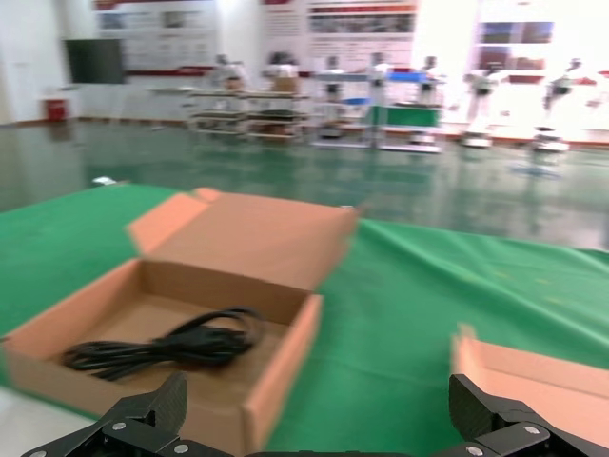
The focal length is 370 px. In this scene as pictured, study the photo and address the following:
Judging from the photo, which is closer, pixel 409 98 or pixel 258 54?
pixel 409 98

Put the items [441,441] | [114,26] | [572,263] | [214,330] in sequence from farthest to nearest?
1. [114,26]
2. [572,263]
3. [214,330]
4. [441,441]

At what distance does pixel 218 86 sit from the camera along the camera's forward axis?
5277 millimetres

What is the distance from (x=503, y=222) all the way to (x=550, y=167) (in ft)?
7.377

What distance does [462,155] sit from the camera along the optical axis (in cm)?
484.9

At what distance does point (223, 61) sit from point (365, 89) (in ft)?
6.817

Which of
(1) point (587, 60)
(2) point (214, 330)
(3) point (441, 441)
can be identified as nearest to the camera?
(3) point (441, 441)

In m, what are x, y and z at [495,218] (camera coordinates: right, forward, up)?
(1.463, 2.875, 0.095)

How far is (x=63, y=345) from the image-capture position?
0.373 metres

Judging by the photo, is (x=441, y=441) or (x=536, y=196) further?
(x=536, y=196)

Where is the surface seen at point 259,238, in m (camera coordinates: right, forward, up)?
(-0.066, 0.526, -0.011)

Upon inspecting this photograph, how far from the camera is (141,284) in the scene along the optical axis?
482 millimetres

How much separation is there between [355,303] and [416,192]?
10.155ft

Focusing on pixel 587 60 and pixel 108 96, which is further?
pixel 108 96

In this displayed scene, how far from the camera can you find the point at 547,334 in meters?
0.443

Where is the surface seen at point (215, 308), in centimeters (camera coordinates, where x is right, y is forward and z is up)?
(-11.4, 46.8, -9.8)

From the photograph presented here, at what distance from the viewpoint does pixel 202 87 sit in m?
5.580

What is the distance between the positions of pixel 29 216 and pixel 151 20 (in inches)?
231.39

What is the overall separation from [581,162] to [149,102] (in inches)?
241.38

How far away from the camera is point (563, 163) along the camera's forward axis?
4549mm

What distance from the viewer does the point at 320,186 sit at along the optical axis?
11.481 ft

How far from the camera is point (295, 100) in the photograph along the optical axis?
506.1cm

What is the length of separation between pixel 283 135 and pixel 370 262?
15.340 feet
